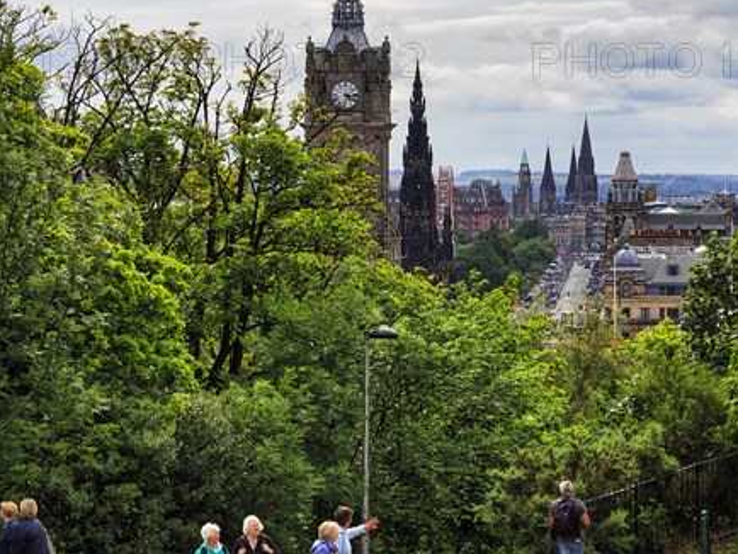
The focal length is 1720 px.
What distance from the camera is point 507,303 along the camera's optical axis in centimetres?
5105

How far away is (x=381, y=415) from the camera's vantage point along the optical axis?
38.7 m

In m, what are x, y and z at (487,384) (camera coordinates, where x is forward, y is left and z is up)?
(40.66, -2.79, -2.55)

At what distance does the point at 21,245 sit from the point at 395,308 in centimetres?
2067

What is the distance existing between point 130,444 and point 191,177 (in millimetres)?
19980

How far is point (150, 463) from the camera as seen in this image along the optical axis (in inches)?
1113

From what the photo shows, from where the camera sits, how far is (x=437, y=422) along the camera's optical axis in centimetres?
3893

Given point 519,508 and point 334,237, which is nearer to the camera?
point 519,508

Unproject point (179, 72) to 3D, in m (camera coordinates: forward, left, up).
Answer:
(47.75, 5.26, 5.68)

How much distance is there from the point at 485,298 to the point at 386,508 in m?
16.3

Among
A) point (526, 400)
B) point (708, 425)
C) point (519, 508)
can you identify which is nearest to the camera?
point (519, 508)

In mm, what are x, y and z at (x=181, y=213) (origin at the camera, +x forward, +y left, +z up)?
(47042, 5134, 1742)

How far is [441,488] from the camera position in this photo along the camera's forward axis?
1432 inches

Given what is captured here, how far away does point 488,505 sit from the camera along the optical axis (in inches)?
1069

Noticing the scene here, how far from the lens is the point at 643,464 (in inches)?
1107

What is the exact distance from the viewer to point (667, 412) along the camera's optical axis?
32522 millimetres

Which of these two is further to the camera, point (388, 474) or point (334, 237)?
point (334, 237)

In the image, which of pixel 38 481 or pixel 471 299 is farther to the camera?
pixel 471 299

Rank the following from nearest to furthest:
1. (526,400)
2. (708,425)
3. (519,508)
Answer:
1. (519,508)
2. (708,425)
3. (526,400)

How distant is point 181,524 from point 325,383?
9422mm

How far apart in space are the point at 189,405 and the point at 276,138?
54.9 ft

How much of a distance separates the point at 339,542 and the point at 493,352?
23.5 meters

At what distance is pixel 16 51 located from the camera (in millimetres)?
29796
